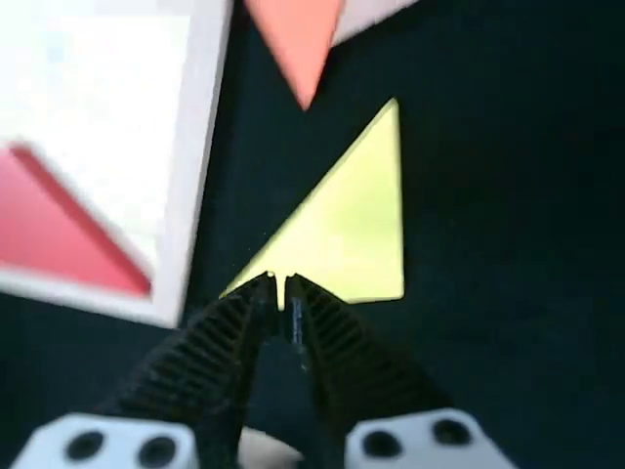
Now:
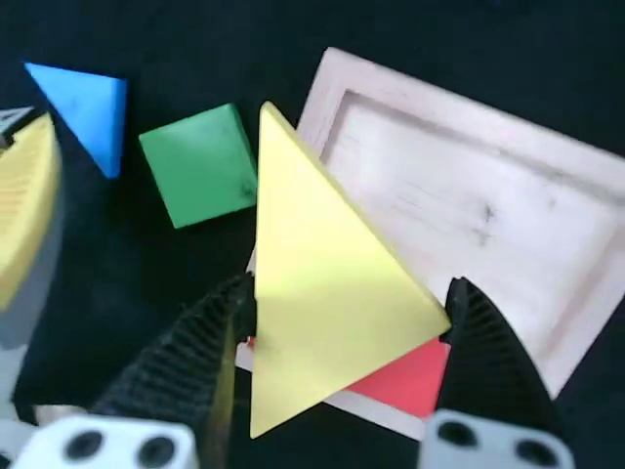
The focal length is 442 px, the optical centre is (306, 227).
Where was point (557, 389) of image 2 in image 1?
[188, 246]
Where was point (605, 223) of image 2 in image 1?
[172, 53]
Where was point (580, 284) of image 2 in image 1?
[176, 130]
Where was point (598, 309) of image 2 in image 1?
[194, 154]
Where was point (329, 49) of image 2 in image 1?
out of view
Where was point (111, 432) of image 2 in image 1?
on the gripper
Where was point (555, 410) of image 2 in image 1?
on the gripper
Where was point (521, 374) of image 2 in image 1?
on the gripper
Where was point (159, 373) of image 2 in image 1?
on the gripper
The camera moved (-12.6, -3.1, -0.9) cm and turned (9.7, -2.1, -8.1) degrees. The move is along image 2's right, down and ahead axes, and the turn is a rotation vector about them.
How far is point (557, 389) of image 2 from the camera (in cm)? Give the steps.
Match in image 1: (188, 246)
Lens distortion: small
Without the rotation = (188, 246) rotated by (-9.7, 2.1, 8.1) degrees = (196, 305)
Parallax in x = 196 − 557 = -361 px
Pixels from centre = 196 − 306 = -110 px
Depth = (focal length × move right − pixels from centre × move ahead) / parallax = (442 × (-12.6) − (-110) × (-0.9)) / (-361) = (-5569.2 − 99) / (-361) = -5668.2 / (-361) = 15.7 cm
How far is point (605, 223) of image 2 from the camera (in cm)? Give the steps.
Match in image 1: (172, 53)
Lens distortion: small
Without the rotation = (172, 53) rotated by (-9.7, 2.1, 8.1) degrees = (215, 121)
Parallax in x = 215 − 605 = -390 px
Pixels from centre = 215 − 306 = -91 px
Depth = (focal length × move right − pixels from centre × move ahead) / parallax = (442 × (-12.6) − (-91) × (-0.9)) / (-390) = (-5569.2 − 81.9) / (-390) = -5651.1 / (-390) = 14.5 cm
